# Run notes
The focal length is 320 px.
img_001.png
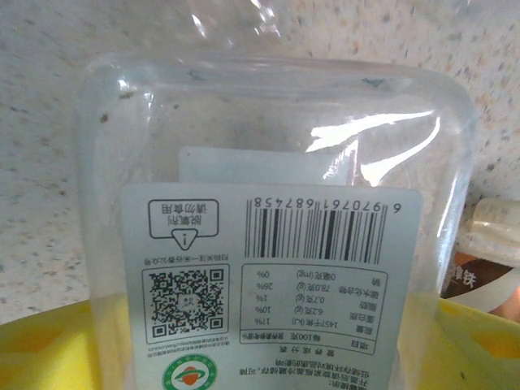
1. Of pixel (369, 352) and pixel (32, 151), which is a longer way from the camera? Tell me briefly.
Pixel (32, 151), by depth.
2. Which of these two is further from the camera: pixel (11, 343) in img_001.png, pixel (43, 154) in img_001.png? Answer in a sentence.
Pixel (43, 154) in img_001.png sits farther back.
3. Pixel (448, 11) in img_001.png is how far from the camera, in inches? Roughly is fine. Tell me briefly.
Maybe 6 inches.
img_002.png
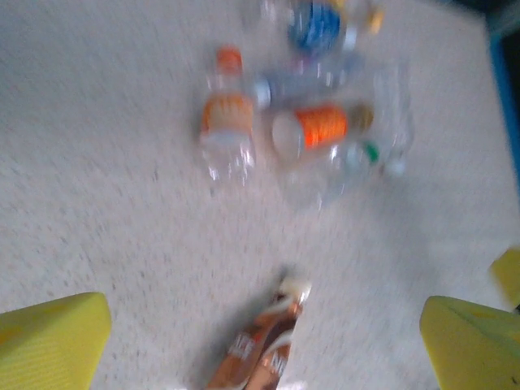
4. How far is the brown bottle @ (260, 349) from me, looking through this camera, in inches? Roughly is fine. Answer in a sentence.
That's 12 inches.
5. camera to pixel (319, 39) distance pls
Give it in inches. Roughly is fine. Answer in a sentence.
The depth is 17 inches.
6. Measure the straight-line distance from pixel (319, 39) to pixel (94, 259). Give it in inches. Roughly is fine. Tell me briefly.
Close to 15 inches.
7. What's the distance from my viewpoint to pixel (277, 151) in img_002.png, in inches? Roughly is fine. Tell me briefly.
Looks like 16 inches.
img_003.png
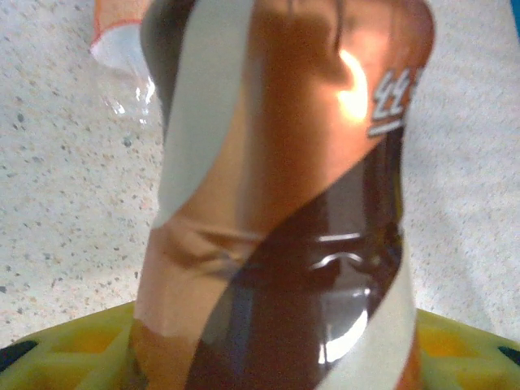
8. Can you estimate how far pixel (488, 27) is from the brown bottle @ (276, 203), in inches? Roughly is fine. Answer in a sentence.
I get 25 inches.
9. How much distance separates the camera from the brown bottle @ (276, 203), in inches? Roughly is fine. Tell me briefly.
2 inches or so.
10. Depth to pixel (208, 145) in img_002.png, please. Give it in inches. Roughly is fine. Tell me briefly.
Roughly 13 inches from the viewpoint.
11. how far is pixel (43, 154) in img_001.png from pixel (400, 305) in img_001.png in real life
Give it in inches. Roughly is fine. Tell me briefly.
Best guess: 7 inches.
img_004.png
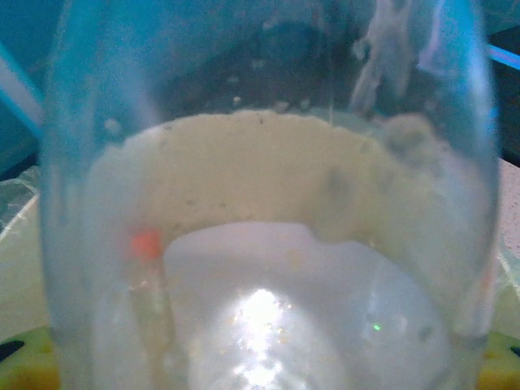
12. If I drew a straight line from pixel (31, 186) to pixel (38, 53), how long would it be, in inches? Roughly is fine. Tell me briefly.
Around 3 inches.
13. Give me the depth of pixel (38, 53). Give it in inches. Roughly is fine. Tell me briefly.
Looks like 7 inches.
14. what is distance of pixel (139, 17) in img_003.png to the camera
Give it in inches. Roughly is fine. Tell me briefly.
Somewhere near 7 inches.
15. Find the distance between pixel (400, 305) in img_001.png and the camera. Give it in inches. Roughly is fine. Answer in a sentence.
It's 3 inches away.
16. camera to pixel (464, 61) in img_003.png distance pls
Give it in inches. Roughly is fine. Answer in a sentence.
It's roughly 18 inches from the lens.
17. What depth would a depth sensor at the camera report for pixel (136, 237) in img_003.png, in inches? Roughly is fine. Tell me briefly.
9 inches or so.
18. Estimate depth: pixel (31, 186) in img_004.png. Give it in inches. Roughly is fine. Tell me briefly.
Approximately 7 inches.
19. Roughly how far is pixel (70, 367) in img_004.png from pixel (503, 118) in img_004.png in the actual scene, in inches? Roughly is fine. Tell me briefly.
26 inches or so.
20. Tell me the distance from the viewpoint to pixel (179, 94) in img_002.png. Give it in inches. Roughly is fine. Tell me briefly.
Estimated at 15 inches.
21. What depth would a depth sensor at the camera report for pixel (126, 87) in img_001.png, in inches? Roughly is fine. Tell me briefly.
6 inches.
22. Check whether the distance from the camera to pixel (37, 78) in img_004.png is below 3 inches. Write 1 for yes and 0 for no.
0
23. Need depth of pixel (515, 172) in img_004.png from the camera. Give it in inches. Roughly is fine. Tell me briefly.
About 21 inches.
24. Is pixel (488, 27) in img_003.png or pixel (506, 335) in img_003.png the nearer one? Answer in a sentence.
Pretty sure it's pixel (506, 335) in img_003.png.
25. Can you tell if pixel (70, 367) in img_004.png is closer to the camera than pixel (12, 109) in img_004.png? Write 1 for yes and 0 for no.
1
